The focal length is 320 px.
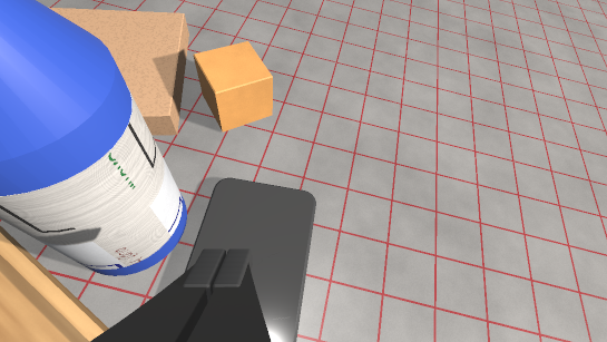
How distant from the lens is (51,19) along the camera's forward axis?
0.104 metres

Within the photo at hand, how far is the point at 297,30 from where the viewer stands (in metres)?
0.338

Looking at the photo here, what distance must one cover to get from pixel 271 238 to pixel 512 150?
9.03 inches

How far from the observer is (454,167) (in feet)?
0.864

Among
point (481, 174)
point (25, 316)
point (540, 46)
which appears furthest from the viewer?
point (540, 46)

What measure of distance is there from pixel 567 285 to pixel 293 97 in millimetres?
254

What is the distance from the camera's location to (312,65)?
0.312 m

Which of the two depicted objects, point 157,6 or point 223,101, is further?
point 157,6

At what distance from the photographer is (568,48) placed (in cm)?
37.4

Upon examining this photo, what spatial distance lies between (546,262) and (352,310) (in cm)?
15.1

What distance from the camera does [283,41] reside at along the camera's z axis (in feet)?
1.071

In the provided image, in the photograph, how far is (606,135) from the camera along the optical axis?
11.86 inches

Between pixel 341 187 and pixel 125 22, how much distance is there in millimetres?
232

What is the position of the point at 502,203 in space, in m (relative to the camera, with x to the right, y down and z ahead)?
(0.160, 0.026, 0.249)

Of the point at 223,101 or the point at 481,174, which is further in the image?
the point at 481,174

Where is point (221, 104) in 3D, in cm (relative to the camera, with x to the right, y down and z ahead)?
(-5.9, -4.8, 23.4)

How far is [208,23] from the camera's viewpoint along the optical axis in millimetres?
329

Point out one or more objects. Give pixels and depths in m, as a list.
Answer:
- phone (272,244): 0.208 m
- block (235,85): 0.228 m
- bottle (60,136): 0.103 m
